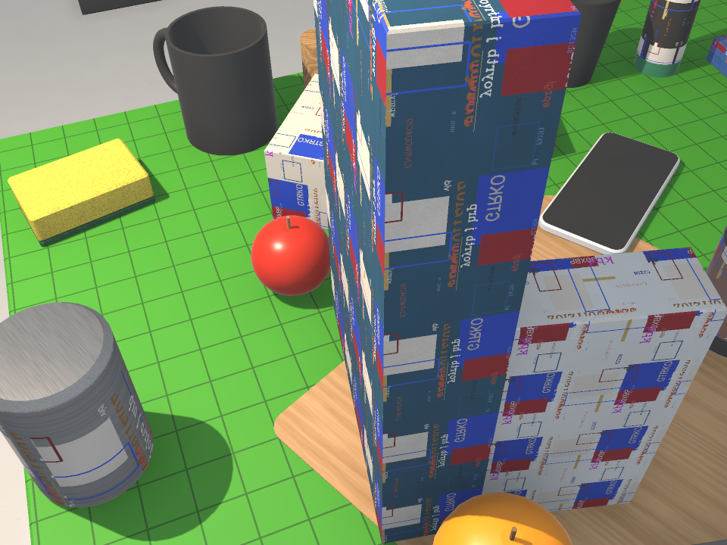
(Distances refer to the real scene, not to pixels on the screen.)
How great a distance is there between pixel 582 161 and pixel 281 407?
1.162 feet

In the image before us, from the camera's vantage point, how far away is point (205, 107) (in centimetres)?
65.8

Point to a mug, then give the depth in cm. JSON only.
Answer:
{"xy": [220, 82], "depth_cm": 63.9}

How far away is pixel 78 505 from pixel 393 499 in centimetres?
19.3

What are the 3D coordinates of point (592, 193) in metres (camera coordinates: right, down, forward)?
(0.194, -0.067, 0.636)

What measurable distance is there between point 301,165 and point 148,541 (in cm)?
29.0

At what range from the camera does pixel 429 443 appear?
36.2 centimetres

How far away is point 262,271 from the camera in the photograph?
21.32 inches

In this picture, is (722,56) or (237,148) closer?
(237,148)

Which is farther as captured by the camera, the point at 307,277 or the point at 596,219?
the point at 596,219

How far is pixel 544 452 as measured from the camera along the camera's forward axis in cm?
39.4

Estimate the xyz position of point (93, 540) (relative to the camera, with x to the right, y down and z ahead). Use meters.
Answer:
(-0.158, 0.157, 0.439)

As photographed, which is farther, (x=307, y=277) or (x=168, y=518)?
(x=307, y=277)

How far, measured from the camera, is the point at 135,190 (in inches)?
24.74

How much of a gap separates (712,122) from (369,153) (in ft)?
1.879

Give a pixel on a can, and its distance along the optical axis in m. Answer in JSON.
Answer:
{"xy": [71, 404], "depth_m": 0.384}

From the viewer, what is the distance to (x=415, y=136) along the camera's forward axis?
0.230 metres

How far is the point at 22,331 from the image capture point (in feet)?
1.336

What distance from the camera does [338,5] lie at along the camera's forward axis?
296 millimetres
